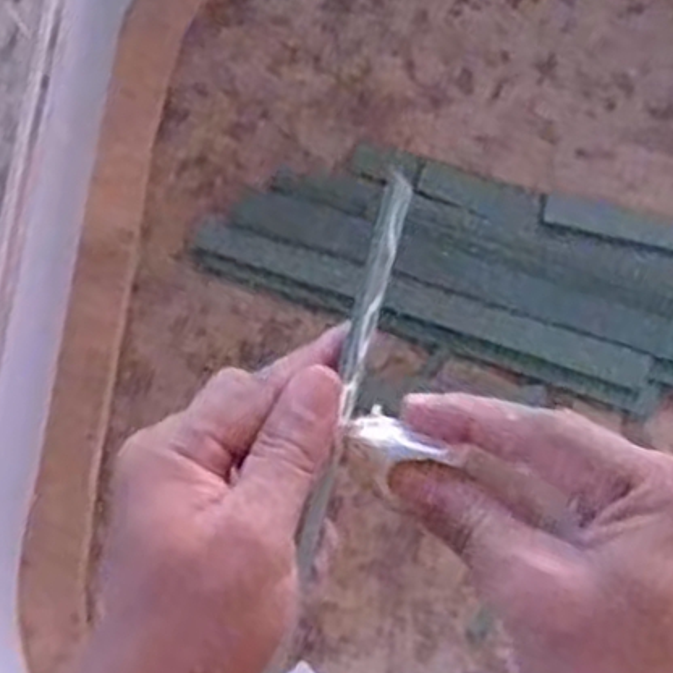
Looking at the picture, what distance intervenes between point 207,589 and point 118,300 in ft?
0.960

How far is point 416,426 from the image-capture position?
15.64 inches

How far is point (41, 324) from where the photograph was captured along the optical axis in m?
0.574

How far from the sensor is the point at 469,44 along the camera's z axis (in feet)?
2.160

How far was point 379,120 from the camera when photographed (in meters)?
0.652

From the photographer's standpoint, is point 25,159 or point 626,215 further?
point 626,215

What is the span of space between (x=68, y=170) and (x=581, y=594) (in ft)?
1.158

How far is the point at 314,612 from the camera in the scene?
59.5cm

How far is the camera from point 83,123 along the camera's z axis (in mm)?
604

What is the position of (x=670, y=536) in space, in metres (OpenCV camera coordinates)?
(0.100, 0.060, 0.352)

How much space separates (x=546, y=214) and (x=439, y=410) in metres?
0.260

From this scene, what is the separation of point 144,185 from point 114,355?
0.302 ft

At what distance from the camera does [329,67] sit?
0.660 metres

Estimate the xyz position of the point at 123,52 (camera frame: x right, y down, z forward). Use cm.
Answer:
(-11.2, -15.0, 64.5)

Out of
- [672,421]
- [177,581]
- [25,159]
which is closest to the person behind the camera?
[177,581]

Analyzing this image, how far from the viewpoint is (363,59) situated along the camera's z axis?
2.170 feet

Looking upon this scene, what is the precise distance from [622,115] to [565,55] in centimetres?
4.6

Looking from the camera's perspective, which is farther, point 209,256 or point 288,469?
point 209,256

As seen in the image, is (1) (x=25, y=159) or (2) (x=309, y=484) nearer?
(2) (x=309, y=484)

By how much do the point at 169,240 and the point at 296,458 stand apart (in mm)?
280

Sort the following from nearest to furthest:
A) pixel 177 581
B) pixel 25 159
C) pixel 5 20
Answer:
pixel 177 581, pixel 25 159, pixel 5 20

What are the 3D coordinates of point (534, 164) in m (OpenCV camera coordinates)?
(0.107, -0.093, 0.639)

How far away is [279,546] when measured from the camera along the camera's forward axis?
37.1cm
